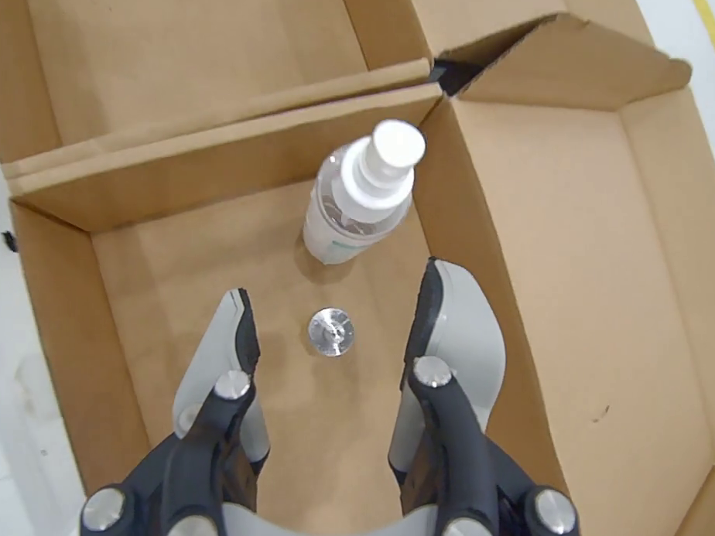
**Question:** Find the white cap and give the pixel. It may not be in the frame, in which case answer "None".
**Answer:** (x=361, y=197)

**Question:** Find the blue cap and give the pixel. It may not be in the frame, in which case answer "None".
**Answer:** None

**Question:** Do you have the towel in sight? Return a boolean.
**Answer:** false

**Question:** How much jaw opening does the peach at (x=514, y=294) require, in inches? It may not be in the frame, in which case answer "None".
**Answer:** None

**Question:** How wide is the small round silver metal disc at (x=333, y=332), so I know how far to open the claw, in inches? It may not be in the frame, in which case answer "None".
**Answer:** 1.1 inches

